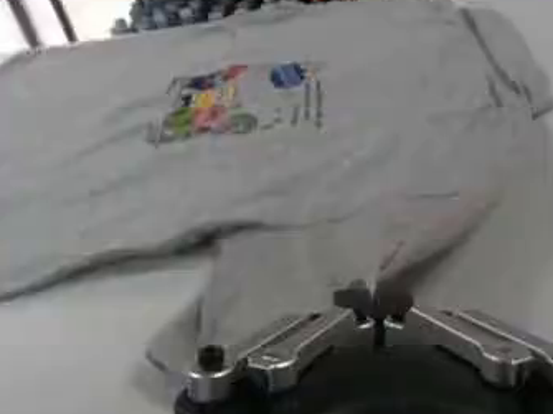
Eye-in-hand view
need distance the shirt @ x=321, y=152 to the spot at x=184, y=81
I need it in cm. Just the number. 22.4
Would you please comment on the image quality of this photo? The photo is brightly lit but rather blurry, with little fine detail.
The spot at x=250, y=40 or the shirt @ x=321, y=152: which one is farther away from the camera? spot at x=250, y=40
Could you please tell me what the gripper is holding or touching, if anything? The gripper's tips meet at the edge of the grey fabric and appear to be pinching it.
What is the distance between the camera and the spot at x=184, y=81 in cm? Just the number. 56.1
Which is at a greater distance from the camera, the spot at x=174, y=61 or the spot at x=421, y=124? spot at x=174, y=61
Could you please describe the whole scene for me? A grey garment that looks like a shirt, with a colourful printed design on it, lies spread out on a pale surface. The metal and black jaws of a gripper reach in from the bottom of the view. Some dark objects and dark uprights can be partly seen at the top edge.
